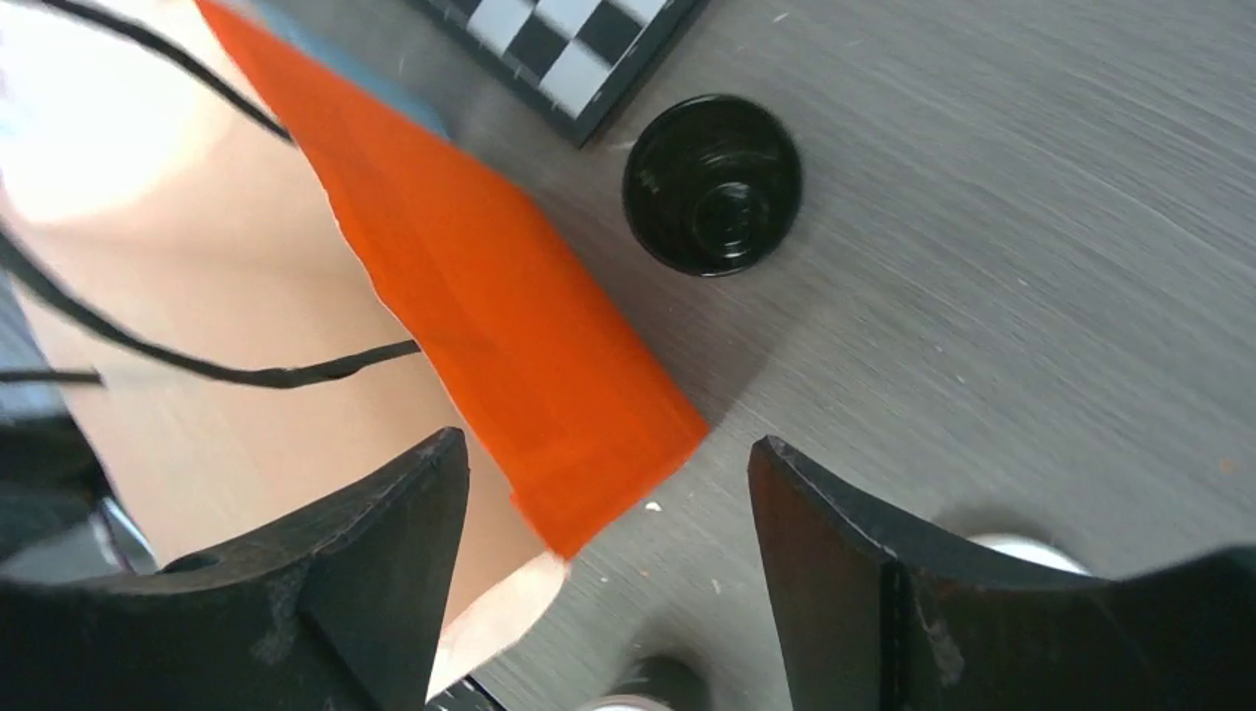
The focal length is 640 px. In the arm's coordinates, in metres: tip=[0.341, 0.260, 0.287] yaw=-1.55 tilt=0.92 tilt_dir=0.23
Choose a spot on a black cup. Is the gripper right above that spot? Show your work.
Black cup: pixel (713, 177)
Where the gripper would land: (725, 399)
Gap right in the picture ~ 0.000 m
Gap up in the picture ~ 0.126 m
Picture right, in the arm's axes = (cos(yaw), sin(yaw)) = (cos(-1.55), sin(-1.55)) = (0.021, -1.000)
Picture up, in the arm's axes = (-sin(yaw), cos(yaw)) = (1.000, 0.021)
Move = gap right * picture right + gap up * picture up = 0.000 * (0.021, -1.000) + 0.126 * (1.000, 0.021) = (0.126, 0.003) m
New position = tip + move = (0.341, 0.260) + (0.126, 0.003) = (0.467, 0.263) m
Distance to move = sqrt(0.126**2 + 0.003**2) = 0.126 m
Lined up (within 0.02 m)? 0.126 >= 0.02, so no
